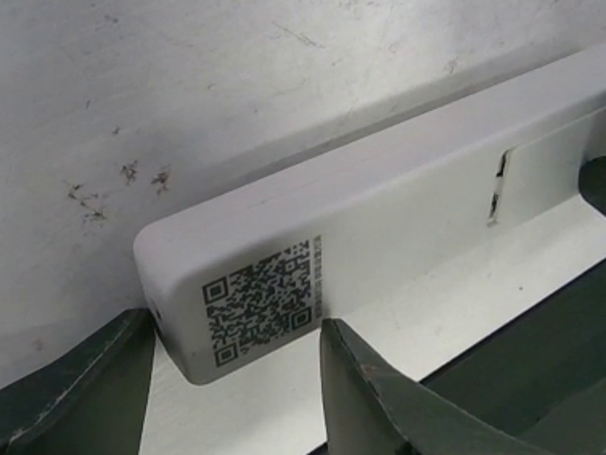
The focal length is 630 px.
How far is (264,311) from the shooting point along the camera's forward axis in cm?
13.7

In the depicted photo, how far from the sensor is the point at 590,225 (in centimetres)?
23.7

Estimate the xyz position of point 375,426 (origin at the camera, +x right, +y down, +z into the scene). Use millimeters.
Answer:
(10, 26, 84)

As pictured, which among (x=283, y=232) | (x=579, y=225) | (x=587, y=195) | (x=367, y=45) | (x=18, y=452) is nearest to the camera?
(x=18, y=452)

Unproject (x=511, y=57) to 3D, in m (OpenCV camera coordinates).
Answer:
(0.057, -0.046, 0.178)

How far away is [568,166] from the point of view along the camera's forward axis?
174mm

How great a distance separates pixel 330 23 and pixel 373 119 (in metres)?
0.03

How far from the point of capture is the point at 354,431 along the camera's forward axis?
99 mm

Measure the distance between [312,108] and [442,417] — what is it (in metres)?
0.08

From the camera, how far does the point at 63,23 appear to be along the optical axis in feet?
0.37

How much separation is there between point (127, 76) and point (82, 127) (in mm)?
13

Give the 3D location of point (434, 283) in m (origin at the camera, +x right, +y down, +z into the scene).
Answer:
(0.041, 0.018, 0.203)

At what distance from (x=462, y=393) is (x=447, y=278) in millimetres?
58

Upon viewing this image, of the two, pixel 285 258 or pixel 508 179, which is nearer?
pixel 285 258

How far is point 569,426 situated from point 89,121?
267 mm

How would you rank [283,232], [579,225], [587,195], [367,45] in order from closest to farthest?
[283,232], [367,45], [587,195], [579,225]

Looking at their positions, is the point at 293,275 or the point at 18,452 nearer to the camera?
the point at 18,452

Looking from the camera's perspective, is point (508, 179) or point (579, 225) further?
point (579, 225)

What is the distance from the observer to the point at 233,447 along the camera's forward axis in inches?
7.32

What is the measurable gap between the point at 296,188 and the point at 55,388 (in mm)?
65

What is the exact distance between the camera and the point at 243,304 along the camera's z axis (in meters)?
0.13

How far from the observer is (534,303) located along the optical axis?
24.0 centimetres

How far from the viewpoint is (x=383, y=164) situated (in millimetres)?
142
